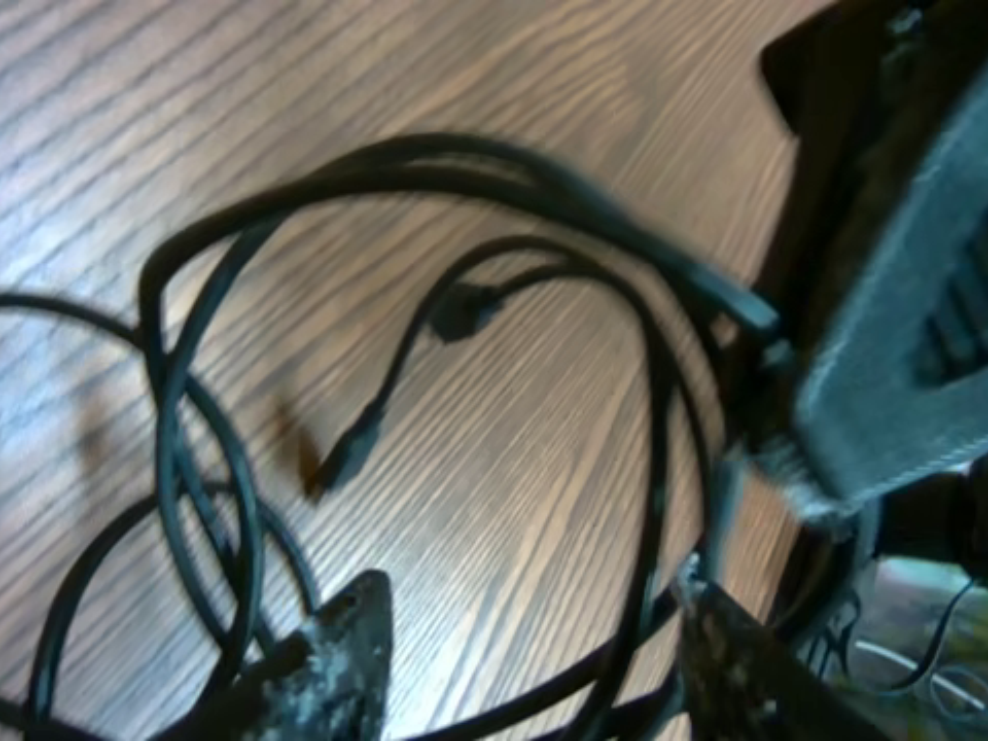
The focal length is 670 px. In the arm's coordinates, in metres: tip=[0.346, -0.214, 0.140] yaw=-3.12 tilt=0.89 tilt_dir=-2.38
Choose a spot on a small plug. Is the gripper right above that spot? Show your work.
Small plug: pixel (464, 311)
Spot straight below the gripper: (216, 512)
Offset right in the picture ≈ 0.094 m
Offset up in the picture ≈ 0.076 m
Picture right, in the arm's axes = (cos(yaw), sin(yaw)) = (cos(-3.12), sin(-3.12)) = (-1.000, -0.022)
Picture up, in the arm's axes = (-sin(yaw), cos(yaw)) = (0.022, -1.000)
Move = offset right × picture right + offset up × picture up = 0.094 × (-1.000, -0.022) + 0.076 × (0.022, -1.000) = (-0.092, -0.078) m
Target = tip + move = (0.346, -0.214) + (-0.092, -0.078) = (0.254, -0.292) m
Distance to move = √((-0.092)² + (-0.078)²) = 0.121 m
Lined up (within 0.02 m)? 0.121 ≥ 0.02, so no
